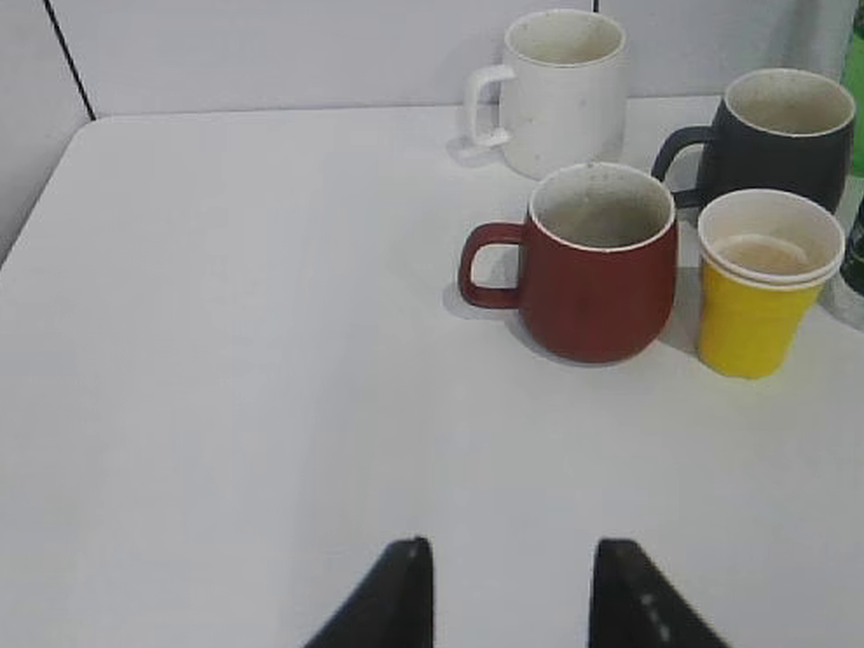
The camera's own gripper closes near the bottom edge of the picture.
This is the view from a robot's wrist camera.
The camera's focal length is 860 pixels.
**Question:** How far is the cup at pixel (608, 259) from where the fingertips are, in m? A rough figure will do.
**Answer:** 0.32 m.

